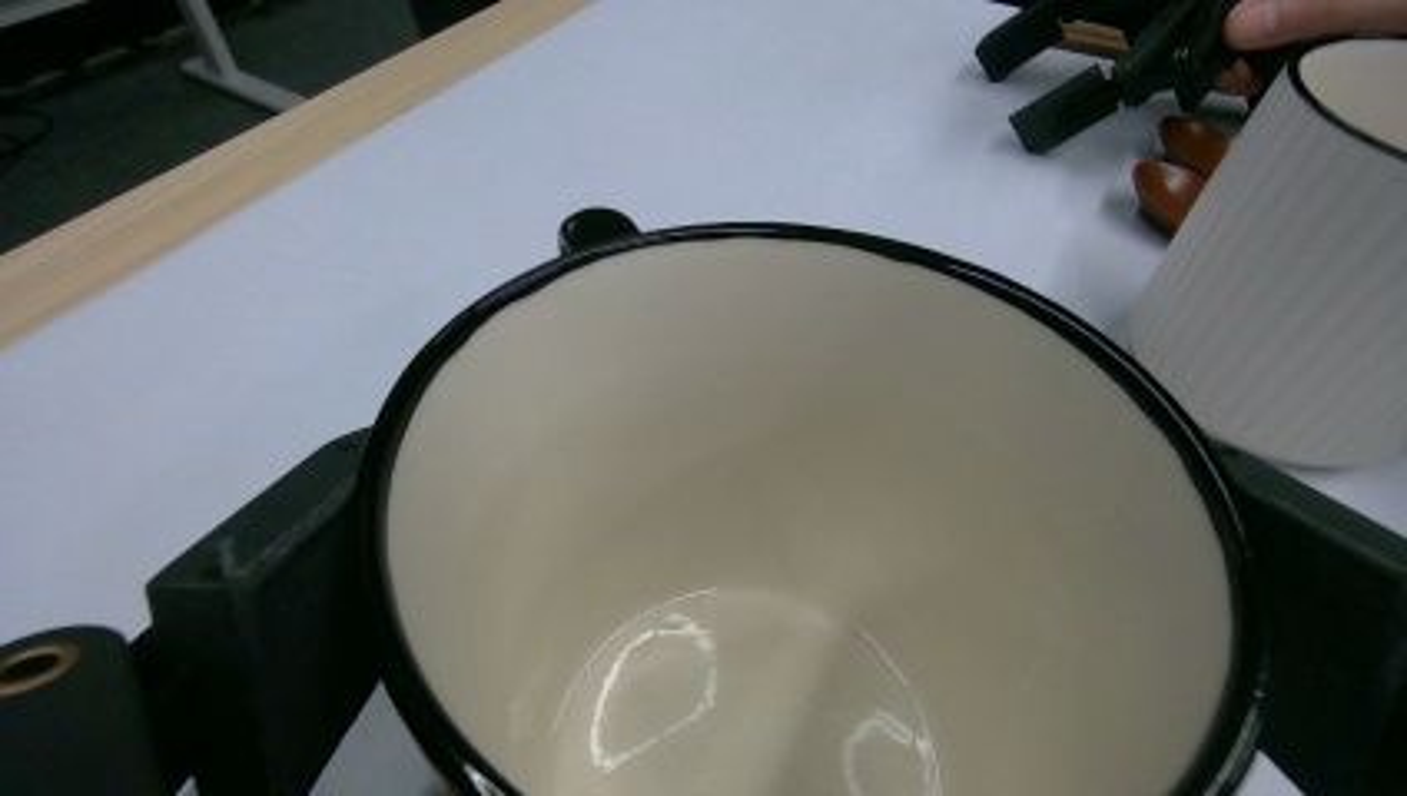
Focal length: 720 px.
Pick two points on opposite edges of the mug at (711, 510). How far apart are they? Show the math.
Actual size ≈ 8.7 cm
Edge pixels: (363, 510), (1232, 510)
Apparent size = 1232 - 363 = 869 px
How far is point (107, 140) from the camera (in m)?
1.623
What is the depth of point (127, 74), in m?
1.827
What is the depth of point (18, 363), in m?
0.232
